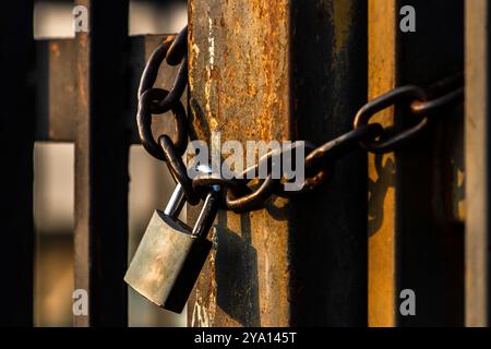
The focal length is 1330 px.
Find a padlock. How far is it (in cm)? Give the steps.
Location: (172, 253)
Opposite edges: (151, 300), (215, 188)
Size in pixels = √((215 - 151)² + (300 - 188)²) = 129 px
Actual size ≈ 7.1 cm
Depth = focal length · actual size / size in pixels = 1330 · 7.1 / 129 = 73.2 cm
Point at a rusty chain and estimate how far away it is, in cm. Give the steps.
Location: (313, 155)
Opposite edges: (140, 135), (460, 99)
Size in pixels = √((460 - 140)² + (135 - 99)²) = 322 px
Actual size ≈ 16.8 cm
Depth = focal length · actual size / size in pixels = 1330 · 16.8 / 322 = 69.4 cm
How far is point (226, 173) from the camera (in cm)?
72.5
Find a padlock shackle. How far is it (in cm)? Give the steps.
Location: (206, 215)
Opposite edges: (199, 236), (216, 191)
Size in pixels = √((216 - 199)² + (236 - 191)²) = 48 px
Actual size ≈ 2.6 cm
Depth = focal length · actual size / size in pixels = 1330 · 2.6 / 48 = 72.0 cm
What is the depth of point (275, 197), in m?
0.708
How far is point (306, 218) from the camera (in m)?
0.704
